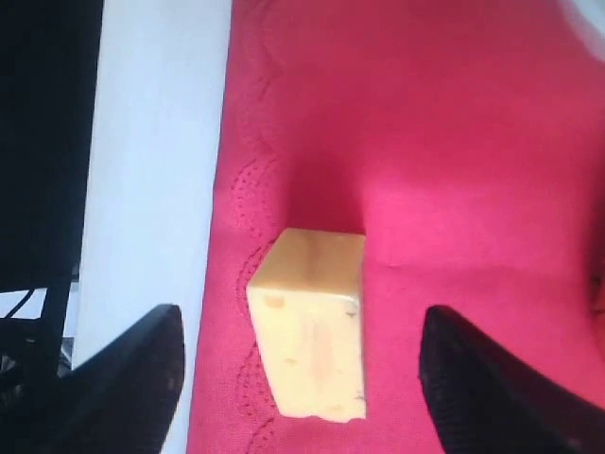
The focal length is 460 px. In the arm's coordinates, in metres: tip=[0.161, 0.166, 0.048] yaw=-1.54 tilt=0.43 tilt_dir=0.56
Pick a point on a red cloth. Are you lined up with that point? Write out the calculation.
Red cloth: at (433, 127)
Spot straight below the gripper: (320, 320)
Error right in the picture ≈ 0.035 m
Error up in the picture ≈ 0.065 m
Picture right, in the arm's axes = (cos(yaw), sin(yaw)) = (cos(-1.54), sin(-1.54)) = (0.031, -1.000)
Picture up, in the arm's axes = (-sin(yaw), cos(yaw)) = (1.000, 0.031)
Move = error right * picture right + error up * picture up = 0.035 * (0.031, -1.000) + 0.065 * (1.000, 0.031) = (0.066, -0.033) m
Target = tip + move = (0.161, 0.166) + (0.066, -0.033) = (0.227, 0.133) m
Distance to move = sqrt(0.066^2 + (-0.033)^2) = 0.074 m
Lined up (within 0.02 m)? 0.074 >= 0.02, so no
